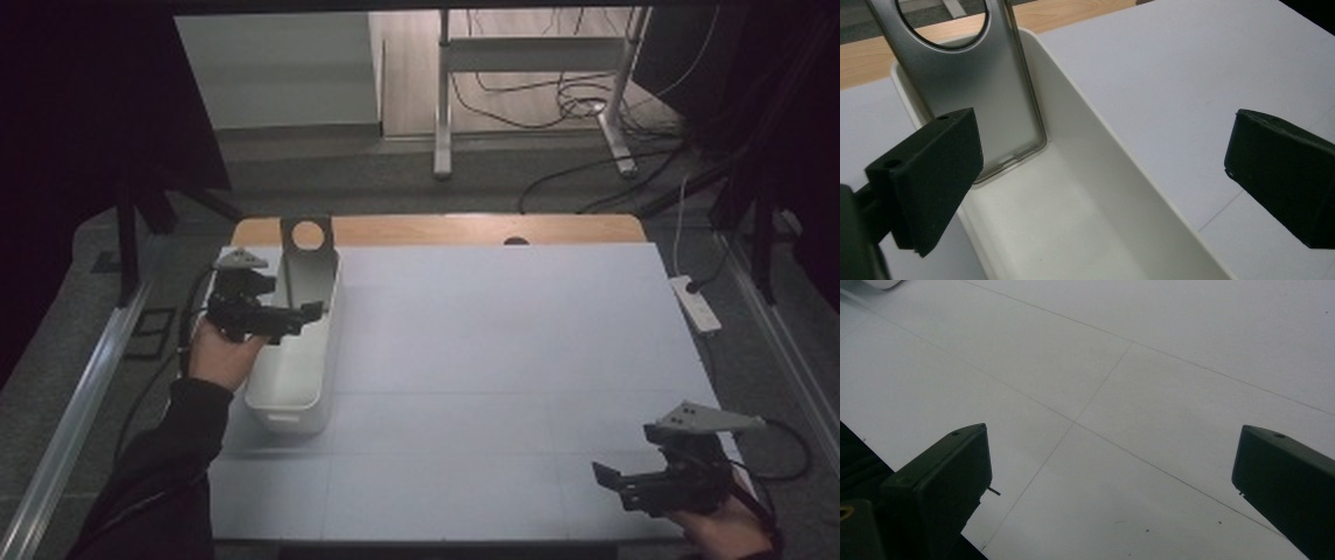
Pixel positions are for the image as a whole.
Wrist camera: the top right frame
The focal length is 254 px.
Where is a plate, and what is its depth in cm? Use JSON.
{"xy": [971, 88], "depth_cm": 18.6}
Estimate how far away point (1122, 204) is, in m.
0.184
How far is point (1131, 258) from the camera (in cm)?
20.3
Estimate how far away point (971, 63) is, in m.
0.179
